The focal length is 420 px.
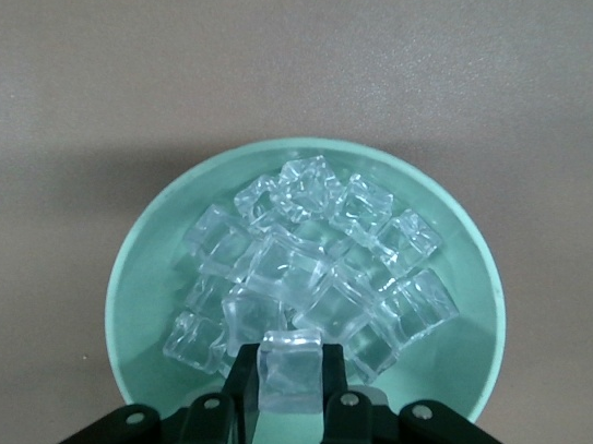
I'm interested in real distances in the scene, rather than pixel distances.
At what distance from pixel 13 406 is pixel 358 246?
0.634 feet

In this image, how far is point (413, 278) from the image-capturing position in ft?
0.532

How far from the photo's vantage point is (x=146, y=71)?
0.588 ft

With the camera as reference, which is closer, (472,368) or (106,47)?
(472,368)

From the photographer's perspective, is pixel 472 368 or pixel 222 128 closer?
pixel 472 368

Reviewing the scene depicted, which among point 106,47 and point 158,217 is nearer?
point 158,217

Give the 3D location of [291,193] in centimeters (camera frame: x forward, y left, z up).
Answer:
(15.4, 0.2, 1.0)

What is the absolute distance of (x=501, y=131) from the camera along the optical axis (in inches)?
6.88

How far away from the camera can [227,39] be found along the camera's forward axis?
0.572 ft

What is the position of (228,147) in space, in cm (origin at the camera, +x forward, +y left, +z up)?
(18.4, 2.9, 3.2)

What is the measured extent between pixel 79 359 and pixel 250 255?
0.114 m

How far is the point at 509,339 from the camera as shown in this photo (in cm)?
19.5

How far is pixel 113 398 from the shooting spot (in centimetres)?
21.5

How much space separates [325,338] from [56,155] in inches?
5.55

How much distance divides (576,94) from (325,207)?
11.8cm

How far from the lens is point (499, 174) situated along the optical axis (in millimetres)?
179

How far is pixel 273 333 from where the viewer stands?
6.33 inches
